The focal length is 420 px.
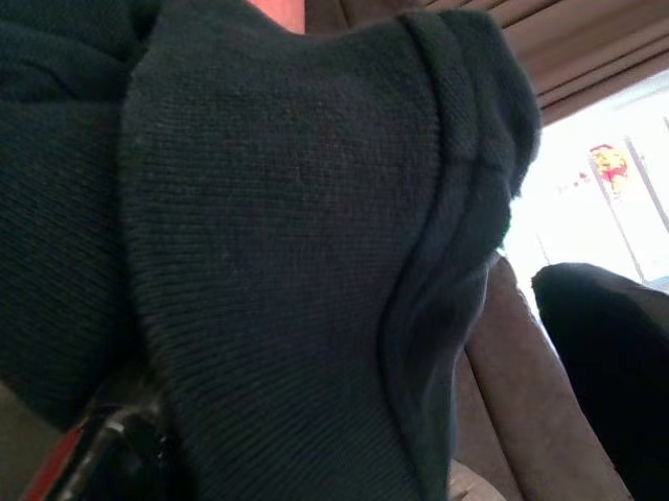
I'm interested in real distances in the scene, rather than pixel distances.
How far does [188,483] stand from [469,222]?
63 mm

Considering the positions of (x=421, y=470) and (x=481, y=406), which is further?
(x=481, y=406)

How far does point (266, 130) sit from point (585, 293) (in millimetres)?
68

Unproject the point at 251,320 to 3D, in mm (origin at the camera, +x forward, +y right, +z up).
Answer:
(61, -12, -11)

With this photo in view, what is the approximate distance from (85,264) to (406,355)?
0.06 metres

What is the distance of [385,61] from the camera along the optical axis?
2.91 inches

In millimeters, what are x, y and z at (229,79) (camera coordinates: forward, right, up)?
(66, -16, 26)

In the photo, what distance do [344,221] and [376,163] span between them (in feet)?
0.04

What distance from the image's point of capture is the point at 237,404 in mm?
59

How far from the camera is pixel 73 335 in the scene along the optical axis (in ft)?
0.20

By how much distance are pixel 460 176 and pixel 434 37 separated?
2.5 centimetres

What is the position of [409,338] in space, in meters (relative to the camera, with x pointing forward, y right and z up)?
(0.085, 0.015, -0.019)

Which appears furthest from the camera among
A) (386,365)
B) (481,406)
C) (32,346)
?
(481,406)

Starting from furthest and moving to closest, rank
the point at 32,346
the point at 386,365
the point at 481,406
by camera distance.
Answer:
the point at 481,406 → the point at 386,365 → the point at 32,346

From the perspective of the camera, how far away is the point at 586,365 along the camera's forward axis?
0.271 feet

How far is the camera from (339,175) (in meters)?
0.07

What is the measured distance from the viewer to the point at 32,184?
60 millimetres

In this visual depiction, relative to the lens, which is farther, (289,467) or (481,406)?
(481,406)

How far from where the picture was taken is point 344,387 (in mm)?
74

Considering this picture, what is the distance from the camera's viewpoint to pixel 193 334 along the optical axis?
0.190 ft

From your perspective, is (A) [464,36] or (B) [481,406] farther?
(B) [481,406]

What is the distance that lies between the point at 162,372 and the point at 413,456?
50mm

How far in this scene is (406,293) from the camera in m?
0.08
